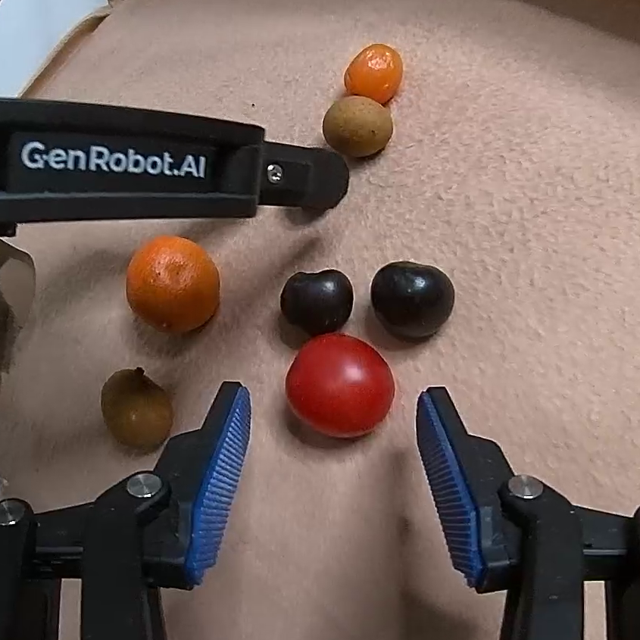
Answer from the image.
To tow the brown fruit seen at (x=137, y=410) further from the centre of the photo, which side of it should the rope be tied to, left or right?
(a) left (b) right
(a)
Which way should the wrist shift in the image, left or right, to go from hovering above the red tomato seen at (x=339, y=383) to hovering above the brown fruit seen at (x=137, y=410)?
(a) right (b) left
(b)
